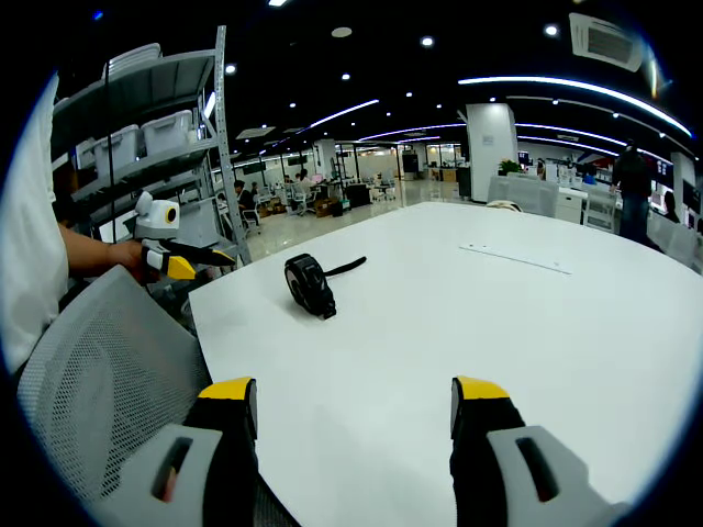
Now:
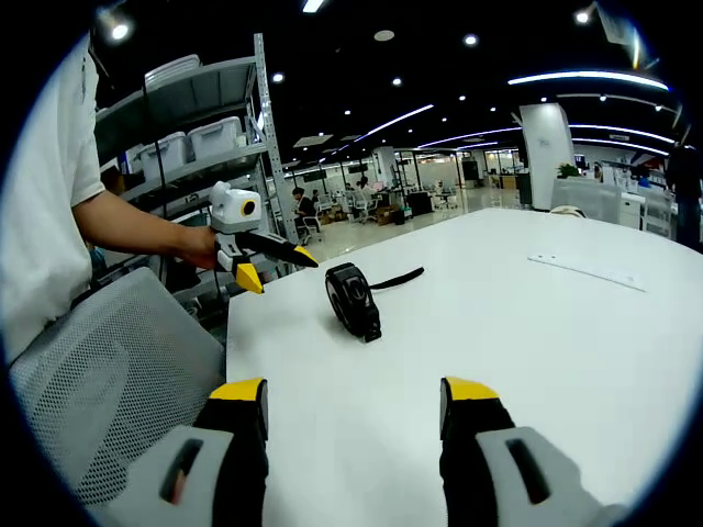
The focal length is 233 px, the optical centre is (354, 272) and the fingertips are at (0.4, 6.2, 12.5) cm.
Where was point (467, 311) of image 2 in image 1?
[407, 291]
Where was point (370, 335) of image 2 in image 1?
[327, 313]
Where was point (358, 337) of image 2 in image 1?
[317, 316]
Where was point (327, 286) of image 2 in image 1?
[287, 274]
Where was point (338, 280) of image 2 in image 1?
[299, 268]
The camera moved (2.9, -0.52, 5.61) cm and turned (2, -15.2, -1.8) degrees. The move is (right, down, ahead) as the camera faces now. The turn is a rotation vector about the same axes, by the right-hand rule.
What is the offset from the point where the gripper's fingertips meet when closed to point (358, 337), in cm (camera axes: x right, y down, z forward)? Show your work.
In image 1: (317, 316)
Lens distortion: too large to triangulate
Estimated depth ~ 30.0 cm
Right of the camera ~ 0.5 cm
Down from the camera ~ 8.6 cm
From the fingertips = (right, down, depth) - fingertips = (0.5, 8.6, 30.0) - (0.4, 6.2, 12.5) = (0.1, 2.4, 17.5) cm
Is that point where the fingertips would close? no
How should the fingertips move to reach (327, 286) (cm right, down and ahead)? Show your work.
In image 1: (287, 274)
Lens distortion: too large to triangulate
Estimated depth ~ 33.5 cm
Right of the camera = (x - centre x) * depth / focal length = (327 - 354) * 33.5 / 233 = -3.9 cm
Down from the camera = (y - centre y) * depth / focal length = (286 - 272) * 33.5 / 233 = 2.0 cm
From the fingertips = (right, down, depth) - fingertips = (-3.9, 2.0, 33.5) - (0.4, 6.2, 12.5) = (-4.3, -4.2, 21.0) cm
Is that point where the fingertips would close? no
